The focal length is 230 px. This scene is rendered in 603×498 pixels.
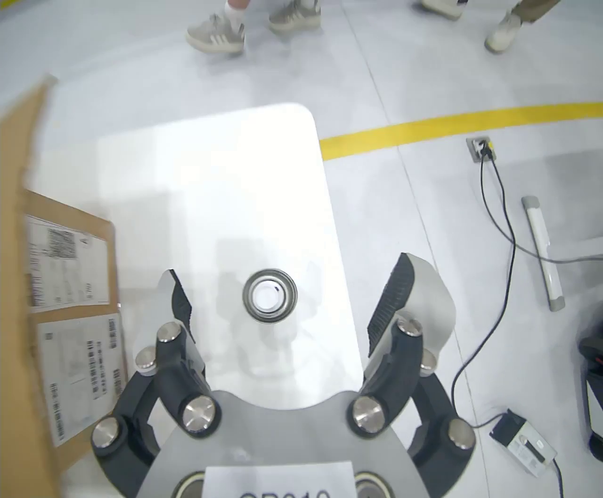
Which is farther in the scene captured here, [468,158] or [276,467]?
[468,158]

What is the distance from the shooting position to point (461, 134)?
101.4 centimetres

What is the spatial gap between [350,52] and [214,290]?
1.345 m

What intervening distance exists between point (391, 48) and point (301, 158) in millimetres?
1291

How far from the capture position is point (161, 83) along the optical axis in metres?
0.980

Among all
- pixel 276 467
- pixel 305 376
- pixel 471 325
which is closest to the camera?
pixel 276 467

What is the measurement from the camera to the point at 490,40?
110.2cm

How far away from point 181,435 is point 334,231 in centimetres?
25.2

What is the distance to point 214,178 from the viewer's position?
289mm

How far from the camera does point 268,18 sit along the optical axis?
104.5cm

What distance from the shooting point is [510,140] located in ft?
3.337

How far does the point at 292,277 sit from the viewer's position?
0.275 metres

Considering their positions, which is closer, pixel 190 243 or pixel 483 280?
pixel 190 243

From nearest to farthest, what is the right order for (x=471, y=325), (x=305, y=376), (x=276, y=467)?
(x=276, y=467) < (x=305, y=376) < (x=471, y=325)

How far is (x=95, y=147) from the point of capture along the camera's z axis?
289mm

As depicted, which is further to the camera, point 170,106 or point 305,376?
point 170,106

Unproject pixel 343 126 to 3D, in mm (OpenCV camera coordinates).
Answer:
(223, -558, 991)

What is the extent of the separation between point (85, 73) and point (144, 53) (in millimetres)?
296

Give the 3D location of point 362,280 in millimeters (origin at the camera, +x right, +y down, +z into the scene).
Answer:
(263, 119, 875)

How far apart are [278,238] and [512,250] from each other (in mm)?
1162

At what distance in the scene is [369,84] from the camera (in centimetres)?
102.8

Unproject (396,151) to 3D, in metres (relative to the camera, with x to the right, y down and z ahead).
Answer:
(0.455, -0.438, 0.971)

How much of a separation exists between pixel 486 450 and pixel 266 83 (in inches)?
69.15
